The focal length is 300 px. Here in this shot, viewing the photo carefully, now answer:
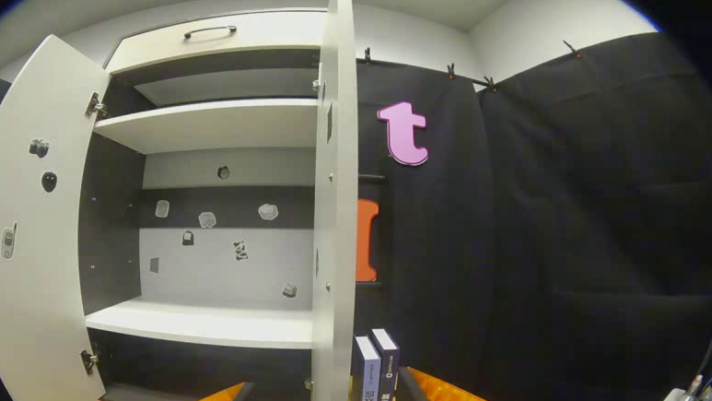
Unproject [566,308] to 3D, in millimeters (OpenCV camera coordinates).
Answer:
(755, 361, 767)

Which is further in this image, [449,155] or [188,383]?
[449,155]

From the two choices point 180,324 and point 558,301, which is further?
point 558,301

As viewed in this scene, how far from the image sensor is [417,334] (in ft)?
3.181

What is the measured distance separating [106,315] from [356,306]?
2.541 ft

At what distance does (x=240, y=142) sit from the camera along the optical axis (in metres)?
0.728

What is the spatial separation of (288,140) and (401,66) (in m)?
0.784

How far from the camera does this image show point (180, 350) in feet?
2.126

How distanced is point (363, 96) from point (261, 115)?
2.156ft

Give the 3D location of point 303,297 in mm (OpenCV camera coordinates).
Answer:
(-138, 291, 735)

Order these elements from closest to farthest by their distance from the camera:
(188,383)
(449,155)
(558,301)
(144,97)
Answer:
(188,383) → (144,97) → (558,301) → (449,155)

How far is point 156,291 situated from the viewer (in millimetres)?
653

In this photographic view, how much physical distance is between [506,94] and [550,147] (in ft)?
1.173

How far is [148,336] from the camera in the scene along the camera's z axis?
381 millimetres

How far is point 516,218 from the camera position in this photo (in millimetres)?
1024

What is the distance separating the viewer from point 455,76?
123.4 cm

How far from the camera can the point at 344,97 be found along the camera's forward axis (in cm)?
23.8

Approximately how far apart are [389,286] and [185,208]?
2.365 feet

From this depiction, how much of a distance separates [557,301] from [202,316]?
3.603ft

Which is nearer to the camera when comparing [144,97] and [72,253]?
[72,253]

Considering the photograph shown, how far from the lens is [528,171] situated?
1008 millimetres

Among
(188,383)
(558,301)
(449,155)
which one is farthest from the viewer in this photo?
(449,155)

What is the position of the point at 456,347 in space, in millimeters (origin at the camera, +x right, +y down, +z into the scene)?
(423, 628, 984)
